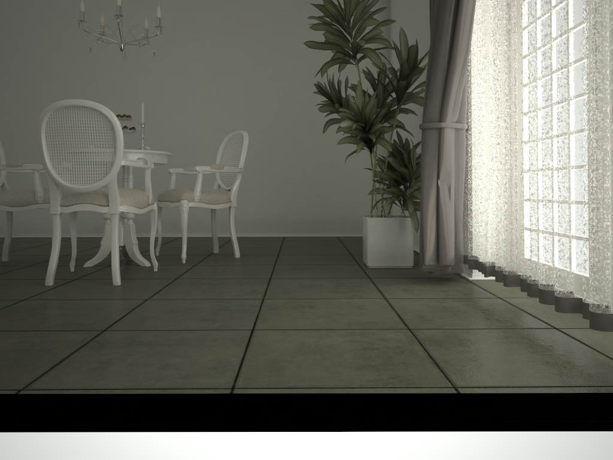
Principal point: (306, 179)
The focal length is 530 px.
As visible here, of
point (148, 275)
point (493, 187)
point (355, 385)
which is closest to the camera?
point (355, 385)

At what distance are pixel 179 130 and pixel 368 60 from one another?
2394mm

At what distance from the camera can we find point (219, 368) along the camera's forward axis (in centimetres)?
163

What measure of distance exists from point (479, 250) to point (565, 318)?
72cm

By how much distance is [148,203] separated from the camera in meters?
3.42

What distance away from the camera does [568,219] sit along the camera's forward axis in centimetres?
193

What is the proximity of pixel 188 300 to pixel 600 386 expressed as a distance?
71.5 inches

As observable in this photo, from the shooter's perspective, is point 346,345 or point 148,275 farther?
point 148,275

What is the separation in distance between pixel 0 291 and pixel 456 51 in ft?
9.11

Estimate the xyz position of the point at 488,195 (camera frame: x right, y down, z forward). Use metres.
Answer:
(0.98, 0.08, 2.83)

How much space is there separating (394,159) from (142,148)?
1.80 meters

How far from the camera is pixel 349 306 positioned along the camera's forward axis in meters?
2.50

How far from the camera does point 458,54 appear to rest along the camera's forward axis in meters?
2.84

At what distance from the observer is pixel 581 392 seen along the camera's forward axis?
1.44 meters

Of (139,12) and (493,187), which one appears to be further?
(139,12)

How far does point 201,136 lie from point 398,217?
10.7 feet

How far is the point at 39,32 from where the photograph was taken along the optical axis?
6.26 meters

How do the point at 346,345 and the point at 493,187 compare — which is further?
the point at 493,187

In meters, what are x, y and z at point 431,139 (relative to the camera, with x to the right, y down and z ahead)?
(0.73, -0.24, 3.10)

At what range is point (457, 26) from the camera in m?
2.77

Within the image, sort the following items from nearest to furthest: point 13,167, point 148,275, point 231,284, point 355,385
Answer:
point 355,385
point 231,284
point 148,275
point 13,167

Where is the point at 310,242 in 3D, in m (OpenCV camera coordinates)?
(0.04, 0.65, 5.55)

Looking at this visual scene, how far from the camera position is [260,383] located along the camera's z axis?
150 cm
